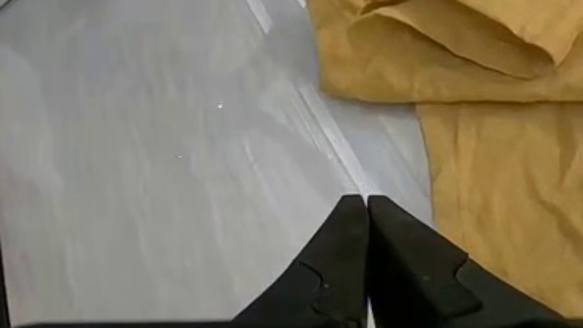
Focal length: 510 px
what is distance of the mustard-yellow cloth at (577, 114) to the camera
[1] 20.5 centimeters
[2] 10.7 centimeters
[1]

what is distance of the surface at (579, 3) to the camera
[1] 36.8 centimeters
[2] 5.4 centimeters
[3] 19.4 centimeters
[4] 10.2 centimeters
[3]

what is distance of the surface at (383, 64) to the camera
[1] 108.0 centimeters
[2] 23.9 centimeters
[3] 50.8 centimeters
[2]

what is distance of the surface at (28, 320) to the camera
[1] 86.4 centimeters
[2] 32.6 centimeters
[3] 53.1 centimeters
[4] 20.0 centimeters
[2]

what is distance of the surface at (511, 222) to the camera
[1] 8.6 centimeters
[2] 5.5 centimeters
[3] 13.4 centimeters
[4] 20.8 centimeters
[4]

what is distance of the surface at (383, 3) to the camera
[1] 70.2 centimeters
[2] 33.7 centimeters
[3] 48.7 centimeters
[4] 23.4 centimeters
[4]

